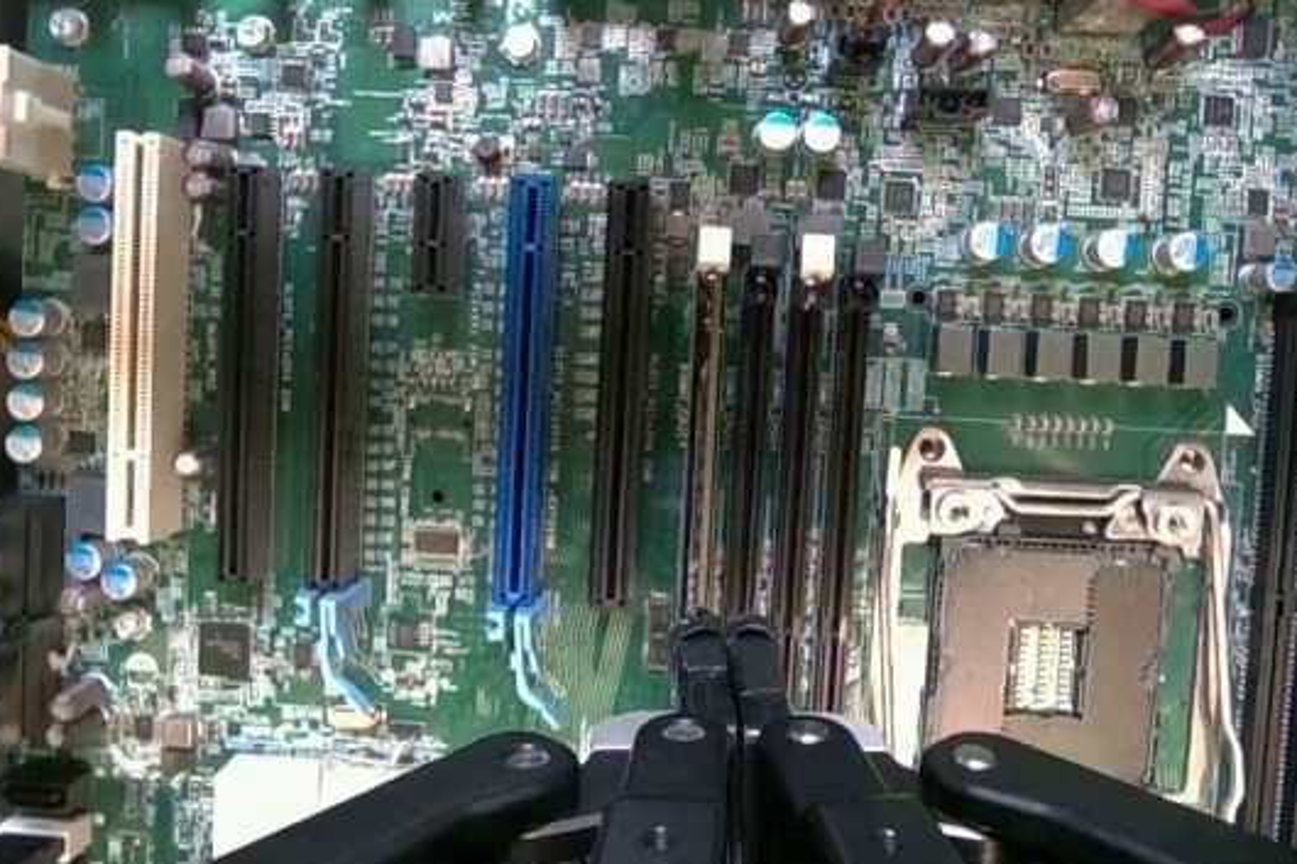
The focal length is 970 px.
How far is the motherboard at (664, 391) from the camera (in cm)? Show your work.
Real size ≈ 27.3 cm
Endpoints: (10, 441), (1274, 345)
Apparent size = √((1274 − 10)² + (441 − 345)²) = 1268 px
Distance = focal length × real size ÷ apparent size = 970 × 27.3 ÷ 1268 = 20.9 cm
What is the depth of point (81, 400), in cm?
21.3
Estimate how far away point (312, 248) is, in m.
0.211
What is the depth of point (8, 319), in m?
0.208
